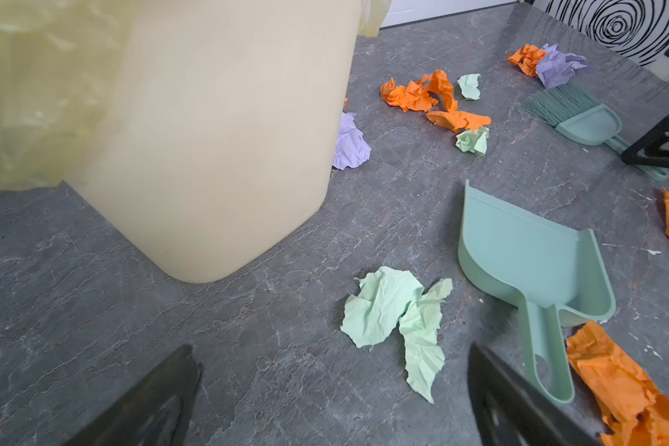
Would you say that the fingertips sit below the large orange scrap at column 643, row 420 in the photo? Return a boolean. False.
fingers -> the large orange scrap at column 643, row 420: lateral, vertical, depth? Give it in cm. It needs 24.7cm to the right, 16.3cm down and 6.3cm forward.
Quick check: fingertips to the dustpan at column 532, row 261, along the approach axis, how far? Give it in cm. 17.9cm forward.
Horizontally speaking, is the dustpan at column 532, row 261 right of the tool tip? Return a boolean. True
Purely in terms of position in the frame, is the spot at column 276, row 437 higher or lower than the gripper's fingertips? In the frame, the spot at column 276, row 437 appears lower than the gripper's fingertips.
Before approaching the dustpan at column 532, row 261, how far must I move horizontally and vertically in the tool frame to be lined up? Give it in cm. Aligning the claw with the dustpan at column 532, row 261 in the tool frame takes 21.5cm to the right and 11.0cm down.
